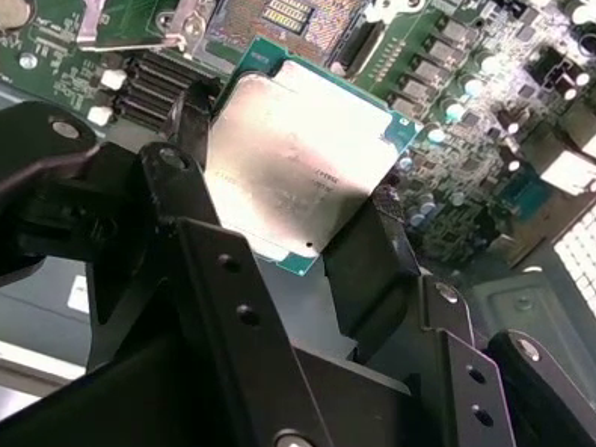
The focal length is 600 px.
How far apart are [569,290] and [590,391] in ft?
0.180

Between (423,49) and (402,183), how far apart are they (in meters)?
0.072

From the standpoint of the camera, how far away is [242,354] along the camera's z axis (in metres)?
0.073

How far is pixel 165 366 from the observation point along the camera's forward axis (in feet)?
0.253

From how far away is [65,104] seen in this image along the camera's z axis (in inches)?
11.15

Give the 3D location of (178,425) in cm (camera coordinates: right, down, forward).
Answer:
(-1.4, 2.4, 7.1)

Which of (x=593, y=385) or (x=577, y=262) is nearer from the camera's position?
(x=593, y=385)

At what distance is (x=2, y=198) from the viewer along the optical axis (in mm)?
83

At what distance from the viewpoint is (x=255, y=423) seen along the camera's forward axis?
6.5cm

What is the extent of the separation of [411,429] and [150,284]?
0.044 metres

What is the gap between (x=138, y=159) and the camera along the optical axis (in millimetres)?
111

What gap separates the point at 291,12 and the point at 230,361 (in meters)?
0.219

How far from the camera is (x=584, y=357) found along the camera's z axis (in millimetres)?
260

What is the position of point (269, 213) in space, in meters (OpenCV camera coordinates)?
(-0.007, -0.003, 0.147)

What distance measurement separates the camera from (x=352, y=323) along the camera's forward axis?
13.4 centimetres

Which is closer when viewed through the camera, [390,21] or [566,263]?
[390,21]

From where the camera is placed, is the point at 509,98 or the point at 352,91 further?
the point at 509,98

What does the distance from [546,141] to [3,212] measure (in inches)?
10.49

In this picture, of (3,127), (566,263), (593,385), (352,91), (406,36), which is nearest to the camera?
(3,127)

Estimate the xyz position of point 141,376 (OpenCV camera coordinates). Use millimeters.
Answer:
(-20, 19, 74)

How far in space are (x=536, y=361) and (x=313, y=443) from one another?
2.51 inches

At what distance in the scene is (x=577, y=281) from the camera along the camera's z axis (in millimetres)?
285

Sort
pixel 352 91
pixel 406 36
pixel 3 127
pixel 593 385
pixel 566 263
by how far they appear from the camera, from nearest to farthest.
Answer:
1. pixel 3 127
2. pixel 352 91
3. pixel 593 385
4. pixel 406 36
5. pixel 566 263
